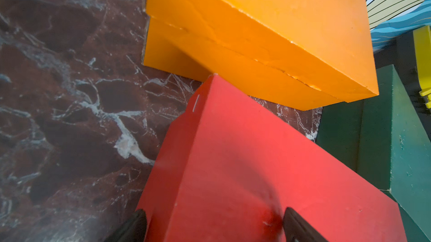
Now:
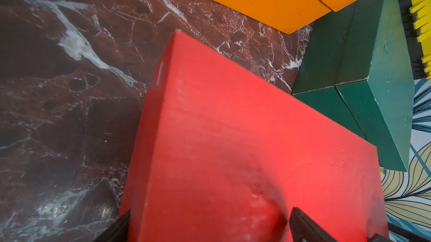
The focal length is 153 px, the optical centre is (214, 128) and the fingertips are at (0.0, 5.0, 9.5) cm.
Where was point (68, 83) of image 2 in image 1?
[115, 179]
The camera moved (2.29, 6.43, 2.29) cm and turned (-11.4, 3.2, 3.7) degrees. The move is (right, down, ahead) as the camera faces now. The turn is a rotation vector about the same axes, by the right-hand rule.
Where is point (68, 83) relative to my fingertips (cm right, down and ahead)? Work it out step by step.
Same point in image 1: (115, 179)
Lens distortion: small
Corrected for the turn = (115, 179) rotated by (11.4, -3.2, -3.7) degrees = (110, 154)
Disparity in y = 154 − 83 = 71 px
Pixels from centre = 154 − 128 = 26 px
Depth = (focal length × move down − pixels from centre × move ahead) ÷ disparity = (153 × 6.43 − 26 × 2.29) ÷ 71 = (983.79 − 59.54) ÷ 71 = 924.25 ÷ 71 = 13.0 cm
Right of the camera ≈ -12.4 cm
Down from the camera ≈ -3.6 cm
Offset = (right, down, depth) − fingertips = (-12.4, -3.6, 13.0) − (0.0, 5.0, 9.5) = (-12.4, -8.6, 3.5) cm
Between the fingers? no
